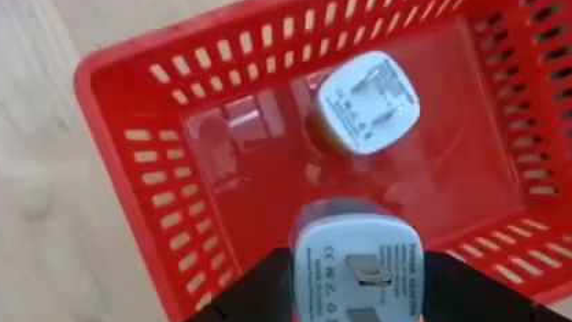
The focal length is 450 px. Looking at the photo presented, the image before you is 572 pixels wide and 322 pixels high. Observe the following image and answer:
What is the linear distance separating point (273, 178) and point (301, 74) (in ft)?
0.139

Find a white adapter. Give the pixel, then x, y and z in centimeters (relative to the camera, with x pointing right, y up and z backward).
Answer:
(366, 103), at (2.6, 1.8, -14.0)

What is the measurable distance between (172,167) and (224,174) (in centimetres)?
2.9

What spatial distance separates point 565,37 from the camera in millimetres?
134

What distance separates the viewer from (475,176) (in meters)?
0.179

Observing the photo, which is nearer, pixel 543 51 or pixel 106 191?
pixel 543 51

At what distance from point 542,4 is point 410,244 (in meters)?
0.098

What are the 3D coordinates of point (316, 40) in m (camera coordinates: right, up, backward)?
(0.010, 0.040, -0.151)

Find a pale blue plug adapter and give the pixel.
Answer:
[357, 267]

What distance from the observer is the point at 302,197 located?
17.6 cm

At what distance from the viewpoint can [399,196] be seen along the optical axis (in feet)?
0.584

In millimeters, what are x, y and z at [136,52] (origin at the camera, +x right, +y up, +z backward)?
(-38, 27, -117)

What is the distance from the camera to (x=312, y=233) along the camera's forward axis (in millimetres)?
94

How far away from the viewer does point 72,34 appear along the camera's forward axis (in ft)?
0.576

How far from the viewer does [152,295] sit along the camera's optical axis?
0.571ft

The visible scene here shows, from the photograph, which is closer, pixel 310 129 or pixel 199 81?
pixel 199 81

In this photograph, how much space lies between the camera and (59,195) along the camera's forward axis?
17.4cm

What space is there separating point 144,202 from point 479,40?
142 mm

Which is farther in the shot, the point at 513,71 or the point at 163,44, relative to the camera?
the point at 513,71
